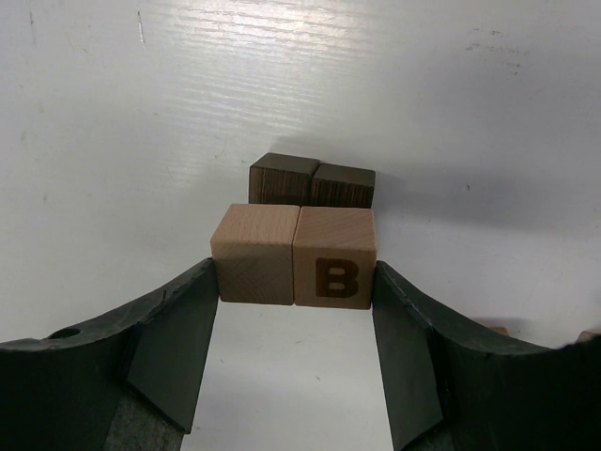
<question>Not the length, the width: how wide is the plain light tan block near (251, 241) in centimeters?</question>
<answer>about 3.1 cm</answer>
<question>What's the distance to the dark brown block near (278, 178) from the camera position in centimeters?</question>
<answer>about 17.4 cm</answer>
